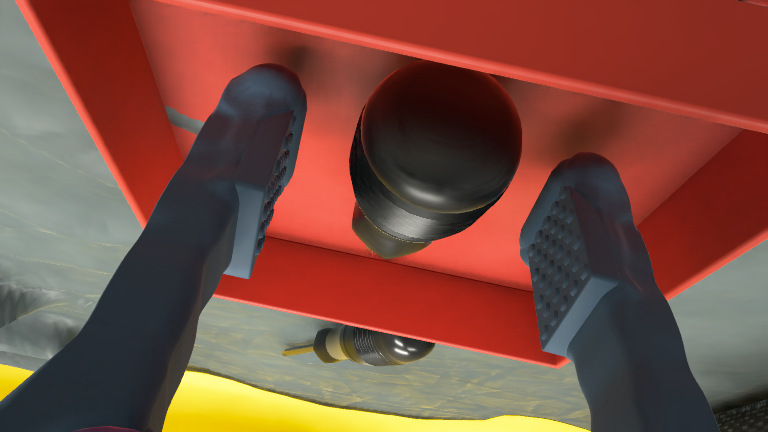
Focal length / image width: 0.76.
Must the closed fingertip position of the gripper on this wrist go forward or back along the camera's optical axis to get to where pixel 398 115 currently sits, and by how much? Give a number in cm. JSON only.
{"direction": "back", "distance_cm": 2.6}

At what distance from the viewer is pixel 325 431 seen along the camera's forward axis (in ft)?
1.697

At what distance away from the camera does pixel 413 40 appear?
0.088 metres

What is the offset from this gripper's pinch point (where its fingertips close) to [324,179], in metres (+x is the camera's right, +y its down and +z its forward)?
(-0.026, 0.000, 0.043)

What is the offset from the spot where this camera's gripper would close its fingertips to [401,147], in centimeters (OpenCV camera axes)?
(-0.5, -0.2, -2.7)

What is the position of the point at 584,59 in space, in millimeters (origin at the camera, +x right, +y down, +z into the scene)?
(31, -24, 90)

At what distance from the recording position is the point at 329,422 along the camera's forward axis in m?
0.516

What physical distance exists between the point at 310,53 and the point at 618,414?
0.309 ft

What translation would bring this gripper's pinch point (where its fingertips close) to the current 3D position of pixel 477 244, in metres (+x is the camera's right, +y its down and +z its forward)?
(0.023, 0.020, 0.062)

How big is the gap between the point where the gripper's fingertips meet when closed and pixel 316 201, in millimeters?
64

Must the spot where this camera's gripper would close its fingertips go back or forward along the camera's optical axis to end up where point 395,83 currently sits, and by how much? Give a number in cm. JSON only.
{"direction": "back", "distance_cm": 2.2}

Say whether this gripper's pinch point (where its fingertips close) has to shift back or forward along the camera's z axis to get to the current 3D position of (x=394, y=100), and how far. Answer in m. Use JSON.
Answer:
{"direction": "back", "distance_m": 0.024}

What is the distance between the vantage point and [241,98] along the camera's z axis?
115mm

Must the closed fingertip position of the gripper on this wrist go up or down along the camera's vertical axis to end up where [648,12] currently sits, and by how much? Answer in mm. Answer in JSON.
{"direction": "up", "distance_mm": 23}

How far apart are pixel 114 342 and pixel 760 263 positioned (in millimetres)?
186

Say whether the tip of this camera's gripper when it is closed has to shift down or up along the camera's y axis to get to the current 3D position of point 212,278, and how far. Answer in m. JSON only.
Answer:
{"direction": "down", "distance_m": 0.021}

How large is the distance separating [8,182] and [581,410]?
0.340 metres

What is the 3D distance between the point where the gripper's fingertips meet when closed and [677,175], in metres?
0.065

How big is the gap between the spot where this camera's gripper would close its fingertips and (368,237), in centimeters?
2.9

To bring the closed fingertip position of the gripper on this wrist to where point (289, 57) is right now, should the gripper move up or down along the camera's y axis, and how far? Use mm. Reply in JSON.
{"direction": "up", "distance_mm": 25}
